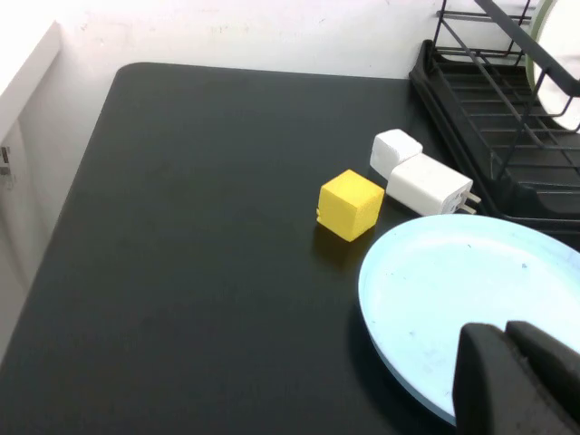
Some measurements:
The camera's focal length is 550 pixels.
<question>What depth would a depth sensor at the camera report for the point at column 39, row 372?</question>
<answer>Looks like 0.322 m.</answer>
<question>Given the point at column 436, row 134 and the point at column 399, row 243, return the one farther from the camera.</question>
<answer>It's the point at column 436, row 134.</answer>
<question>i need the depth for the point at column 65, row 248</question>
<answer>0.405 m.</answer>
<question>Which one is more distant from the lens: the point at column 455, row 122 or the point at column 410, row 402?</question>
<answer>The point at column 455, row 122, it's more distant.</answer>
<question>Please tell me the depth of the point at column 263, row 385 as seen from the camera.</question>
<answer>Somewhere near 0.329 m.</answer>
